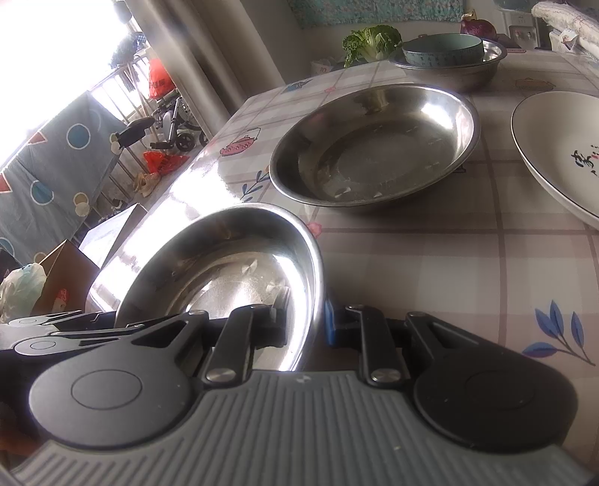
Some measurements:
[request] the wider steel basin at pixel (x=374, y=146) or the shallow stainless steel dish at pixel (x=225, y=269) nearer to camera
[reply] the shallow stainless steel dish
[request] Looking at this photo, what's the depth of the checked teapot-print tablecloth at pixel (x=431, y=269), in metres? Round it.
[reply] 0.16 metres
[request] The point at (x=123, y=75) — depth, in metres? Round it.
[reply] 1.90 metres
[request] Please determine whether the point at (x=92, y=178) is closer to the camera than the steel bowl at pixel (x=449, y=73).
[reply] no
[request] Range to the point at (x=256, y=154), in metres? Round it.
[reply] 0.37 metres
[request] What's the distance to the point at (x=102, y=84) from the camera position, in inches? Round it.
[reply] 69 inches
